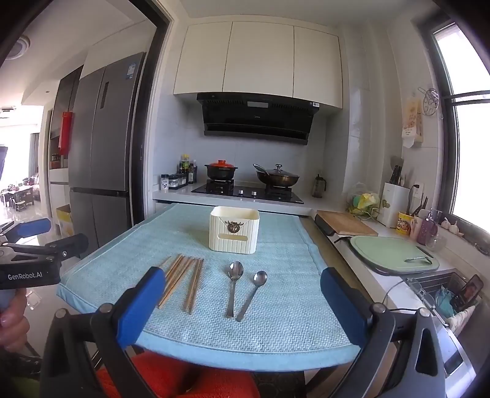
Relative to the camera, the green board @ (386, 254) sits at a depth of 48 centimetres.
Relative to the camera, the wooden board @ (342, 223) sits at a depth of 78 centimetres.
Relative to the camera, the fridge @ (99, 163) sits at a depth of 108 centimetres.
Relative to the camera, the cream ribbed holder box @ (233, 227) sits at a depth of 60 centimetres.
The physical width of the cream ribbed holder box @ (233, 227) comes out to 16 centimetres.
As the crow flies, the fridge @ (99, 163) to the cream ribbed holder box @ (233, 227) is 122 centimetres.
